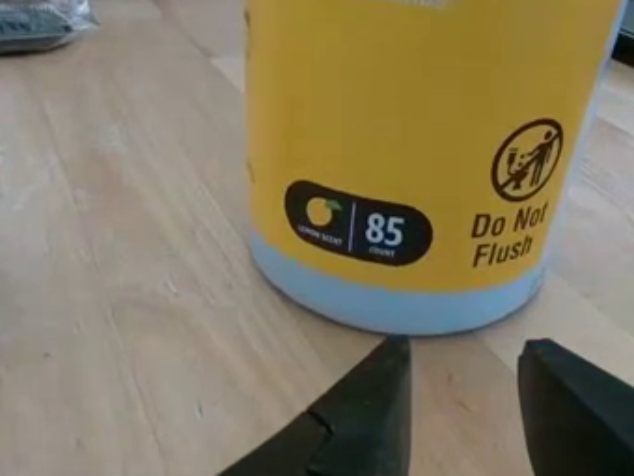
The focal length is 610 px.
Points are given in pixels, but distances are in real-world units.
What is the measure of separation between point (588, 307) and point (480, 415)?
68 millimetres

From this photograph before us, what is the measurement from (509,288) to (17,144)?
8.47 inches

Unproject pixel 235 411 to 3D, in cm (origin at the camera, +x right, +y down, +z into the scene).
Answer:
(-2.0, 4.4, 15.7)

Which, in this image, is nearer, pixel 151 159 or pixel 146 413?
pixel 146 413

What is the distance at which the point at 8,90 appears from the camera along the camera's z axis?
0.327 m

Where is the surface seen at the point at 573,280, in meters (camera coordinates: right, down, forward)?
(0.093, 0.016, 0.210)

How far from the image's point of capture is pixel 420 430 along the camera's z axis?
0.501 feet

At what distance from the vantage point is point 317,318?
0.620 ft

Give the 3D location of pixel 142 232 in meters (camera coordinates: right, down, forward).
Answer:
(-0.060, -0.002, 0.225)

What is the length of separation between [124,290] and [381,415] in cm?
14.1

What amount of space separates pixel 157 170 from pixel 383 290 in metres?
0.133

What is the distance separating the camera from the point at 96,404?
0.522 ft

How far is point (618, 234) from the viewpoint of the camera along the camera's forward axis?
0.238 meters

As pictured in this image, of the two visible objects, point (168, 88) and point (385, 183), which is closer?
point (385, 183)

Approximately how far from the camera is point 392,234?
161mm

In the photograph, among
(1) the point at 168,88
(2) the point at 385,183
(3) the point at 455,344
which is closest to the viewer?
(2) the point at 385,183

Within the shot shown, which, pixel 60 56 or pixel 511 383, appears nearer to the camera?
pixel 511 383

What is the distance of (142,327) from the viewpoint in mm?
183

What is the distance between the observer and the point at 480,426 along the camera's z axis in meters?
0.153

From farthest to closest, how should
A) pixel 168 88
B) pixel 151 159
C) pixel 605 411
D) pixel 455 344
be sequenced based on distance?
pixel 168 88
pixel 151 159
pixel 455 344
pixel 605 411

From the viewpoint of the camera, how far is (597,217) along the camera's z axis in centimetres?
24.9

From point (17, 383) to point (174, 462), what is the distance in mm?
49

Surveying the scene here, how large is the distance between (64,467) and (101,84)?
0.244m
